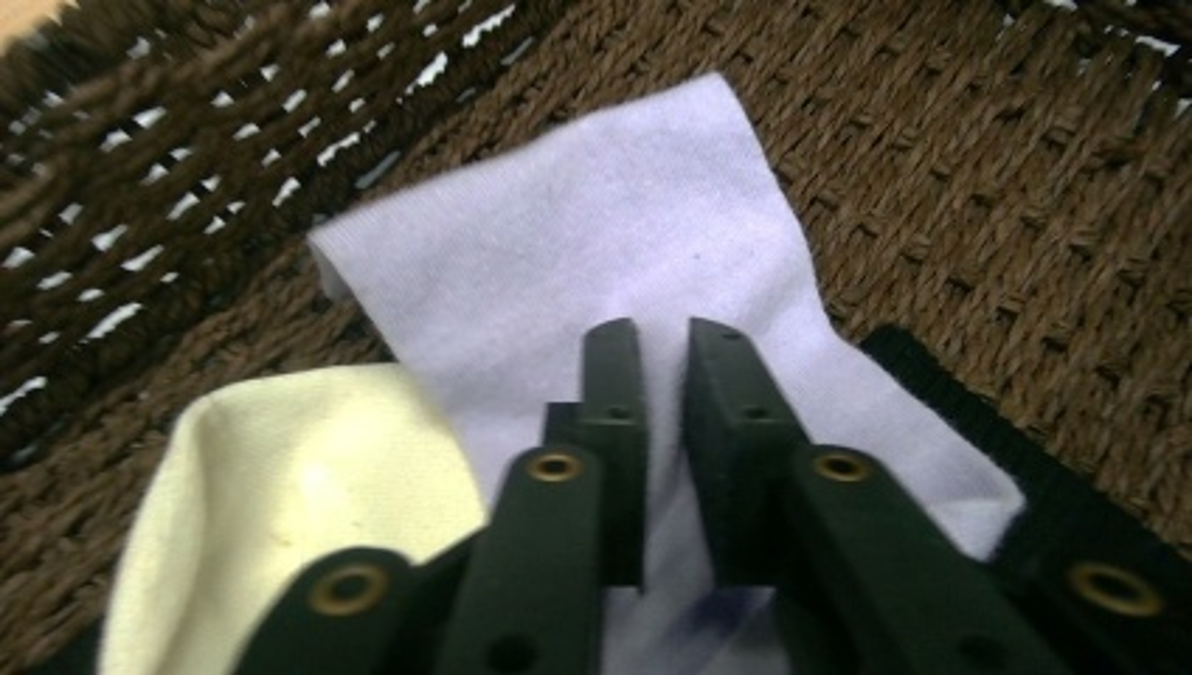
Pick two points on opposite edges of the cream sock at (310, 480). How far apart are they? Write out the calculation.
Real span ~ 6.1 cm
Edges: (112, 594), (432, 410)
Span in pixels = sqrt((432 - 112)**2 + (594 - 410)**2) = 369 px
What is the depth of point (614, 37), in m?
0.171
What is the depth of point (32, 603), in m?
0.121
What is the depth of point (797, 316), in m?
0.117
